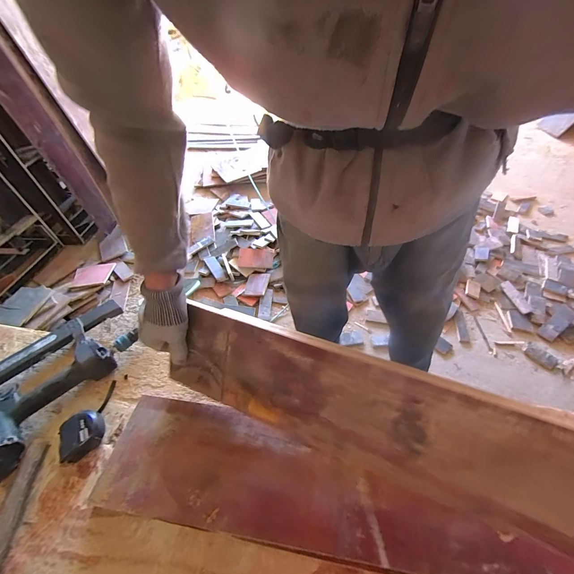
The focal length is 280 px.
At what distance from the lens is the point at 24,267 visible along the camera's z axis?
5.582ft

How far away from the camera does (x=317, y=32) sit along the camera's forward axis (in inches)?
5.87

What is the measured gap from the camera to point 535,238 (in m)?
1.581

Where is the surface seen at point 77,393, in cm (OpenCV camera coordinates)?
(-39.7, 20.2, 52.6)

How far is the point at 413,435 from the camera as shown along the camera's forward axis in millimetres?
339

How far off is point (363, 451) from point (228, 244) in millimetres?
1541

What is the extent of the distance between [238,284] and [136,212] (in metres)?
1.229

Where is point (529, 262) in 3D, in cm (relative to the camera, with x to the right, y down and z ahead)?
(129.5, -13.3, 148.9)

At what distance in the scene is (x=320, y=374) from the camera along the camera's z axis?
36.9 centimetres

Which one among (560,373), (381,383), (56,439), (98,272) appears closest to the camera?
(381,383)

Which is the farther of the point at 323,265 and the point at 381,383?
the point at 323,265

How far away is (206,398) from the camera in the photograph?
19.81 inches

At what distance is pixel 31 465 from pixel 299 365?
17.66 inches

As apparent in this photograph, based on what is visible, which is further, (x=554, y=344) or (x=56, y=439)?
(x=554, y=344)

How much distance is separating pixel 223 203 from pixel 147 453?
1.963 metres

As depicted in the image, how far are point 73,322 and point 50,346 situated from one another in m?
0.063

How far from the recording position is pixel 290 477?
1.279 ft

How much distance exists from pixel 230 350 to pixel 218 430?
0.133 m

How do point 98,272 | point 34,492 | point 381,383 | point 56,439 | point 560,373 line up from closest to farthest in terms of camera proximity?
point 381,383 < point 34,492 < point 56,439 < point 560,373 < point 98,272

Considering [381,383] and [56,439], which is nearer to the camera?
[381,383]

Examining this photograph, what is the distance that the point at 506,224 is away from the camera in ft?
5.522

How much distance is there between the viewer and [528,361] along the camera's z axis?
115.1cm

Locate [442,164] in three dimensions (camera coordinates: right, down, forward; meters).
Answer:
(0.189, -0.148, 0.339)
